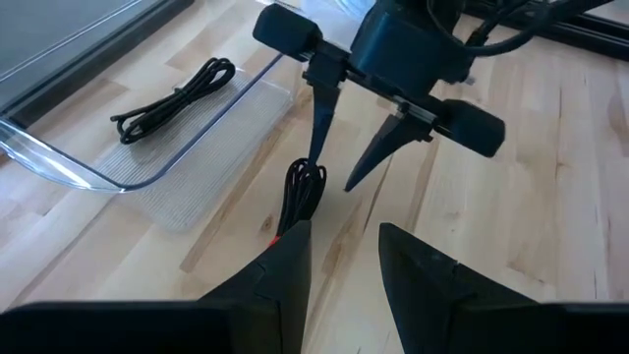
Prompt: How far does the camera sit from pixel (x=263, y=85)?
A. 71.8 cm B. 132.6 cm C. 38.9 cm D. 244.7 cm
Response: C

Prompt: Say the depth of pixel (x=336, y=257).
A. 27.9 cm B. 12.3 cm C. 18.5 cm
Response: A

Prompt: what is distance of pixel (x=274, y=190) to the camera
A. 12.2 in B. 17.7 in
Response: A

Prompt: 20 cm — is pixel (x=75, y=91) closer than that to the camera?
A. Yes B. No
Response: B

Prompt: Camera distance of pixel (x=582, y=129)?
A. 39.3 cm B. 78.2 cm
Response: A

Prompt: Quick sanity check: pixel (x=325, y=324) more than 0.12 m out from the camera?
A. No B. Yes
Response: B

